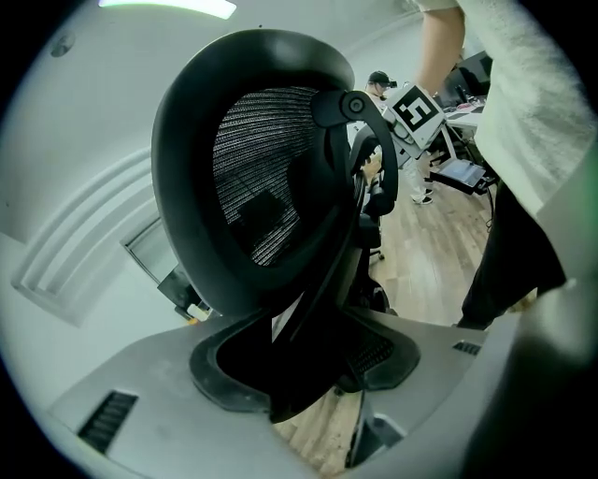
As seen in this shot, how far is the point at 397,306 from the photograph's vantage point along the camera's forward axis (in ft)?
2.85

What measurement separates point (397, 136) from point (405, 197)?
6.545 ft

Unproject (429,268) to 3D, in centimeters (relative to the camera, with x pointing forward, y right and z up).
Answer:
(88.1, 101.7, -23.3)

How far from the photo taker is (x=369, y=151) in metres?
0.24

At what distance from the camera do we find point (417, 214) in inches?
52.40

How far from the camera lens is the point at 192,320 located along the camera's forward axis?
0.90m

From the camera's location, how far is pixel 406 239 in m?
1.23

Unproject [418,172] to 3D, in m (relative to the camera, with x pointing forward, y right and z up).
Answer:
(1.260, 1.344, 0.762)

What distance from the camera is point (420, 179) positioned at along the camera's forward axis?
4.255ft

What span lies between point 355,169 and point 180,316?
159.2cm

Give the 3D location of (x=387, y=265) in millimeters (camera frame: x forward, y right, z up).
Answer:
(1189, 804, -248)

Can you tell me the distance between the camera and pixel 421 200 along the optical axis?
135.6 cm

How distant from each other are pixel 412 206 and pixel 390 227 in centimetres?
43.4

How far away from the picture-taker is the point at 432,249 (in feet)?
3.15

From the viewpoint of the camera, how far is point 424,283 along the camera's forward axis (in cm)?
83.9
